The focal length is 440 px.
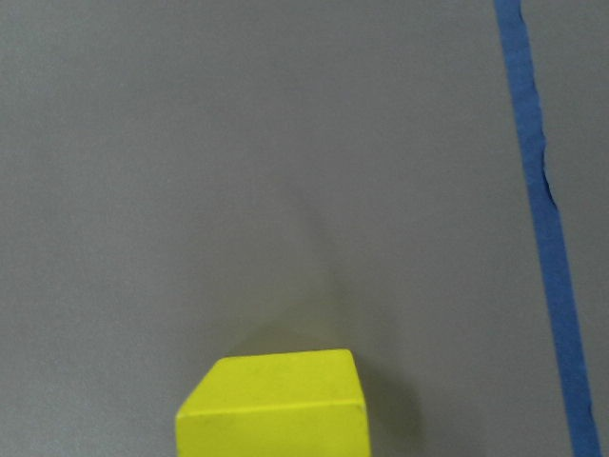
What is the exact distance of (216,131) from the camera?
0.171m

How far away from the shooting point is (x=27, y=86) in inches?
6.79

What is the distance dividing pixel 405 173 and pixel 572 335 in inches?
3.59

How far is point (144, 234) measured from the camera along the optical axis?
0.565ft

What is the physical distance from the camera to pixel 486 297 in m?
0.173

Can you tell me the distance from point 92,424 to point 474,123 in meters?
0.194

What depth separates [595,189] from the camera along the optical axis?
0.563ft

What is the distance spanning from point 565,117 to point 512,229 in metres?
0.049

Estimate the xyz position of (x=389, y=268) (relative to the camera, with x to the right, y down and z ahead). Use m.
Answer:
(0.033, 0.015, 0.173)

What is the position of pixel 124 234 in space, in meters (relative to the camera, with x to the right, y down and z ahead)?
(-0.071, 0.002, 0.173)

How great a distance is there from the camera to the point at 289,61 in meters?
0.172

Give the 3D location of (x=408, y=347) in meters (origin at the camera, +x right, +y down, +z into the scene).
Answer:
(0.041, 0.046, 0.174)

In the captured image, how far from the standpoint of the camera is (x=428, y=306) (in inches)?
6.84

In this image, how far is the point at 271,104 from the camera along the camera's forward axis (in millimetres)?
172

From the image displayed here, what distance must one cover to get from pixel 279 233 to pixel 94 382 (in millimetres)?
96

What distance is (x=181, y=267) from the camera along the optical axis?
6.81 inches

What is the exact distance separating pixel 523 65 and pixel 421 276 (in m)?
0.092

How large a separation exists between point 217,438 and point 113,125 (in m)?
0.122
